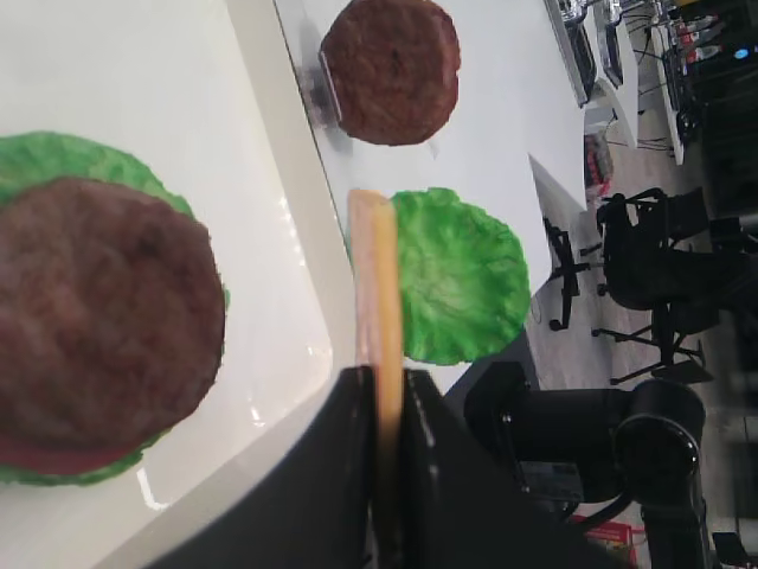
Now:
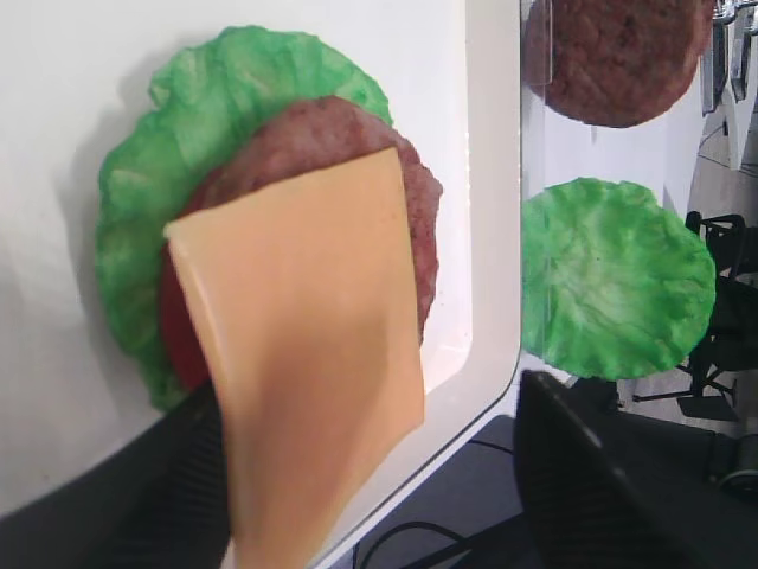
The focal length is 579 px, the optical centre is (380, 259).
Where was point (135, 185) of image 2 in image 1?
out of view
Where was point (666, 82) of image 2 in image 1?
[435, 98]
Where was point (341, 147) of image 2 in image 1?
[71, 216]
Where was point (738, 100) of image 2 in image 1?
[617, 86]
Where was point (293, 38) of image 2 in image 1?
[32, 137]
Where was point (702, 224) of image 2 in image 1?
[629, 203]
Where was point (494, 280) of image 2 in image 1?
[336, 297]
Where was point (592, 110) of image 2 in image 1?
[388, 134]
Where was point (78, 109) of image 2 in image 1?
out of view
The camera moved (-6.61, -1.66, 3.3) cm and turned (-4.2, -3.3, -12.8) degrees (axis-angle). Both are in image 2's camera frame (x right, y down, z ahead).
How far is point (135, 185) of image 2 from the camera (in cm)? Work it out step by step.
Match in image 1: out of view, so can't triangulate
Depth by eye ~ 12.9 cm
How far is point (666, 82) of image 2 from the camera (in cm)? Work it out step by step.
Match in image 1: (435, 98)
Lens distortion: small
With the camera's turn undone = (435, 98) rotated by (4.2, 3.3, 12.8) degrees = (511, 71)
Shift in x = 511 - 666 = -155 px
Pixels from centre = 511 - 380 = 131 px
Depth = (focal length * move right - pixels from centre * move ahead) / shift = (579 * (-6.61) - 131 * 3.3) / (-155) = (-3827.19 - 432.3) / (-155) = -4259.49 / (-155) = 27.5 cm
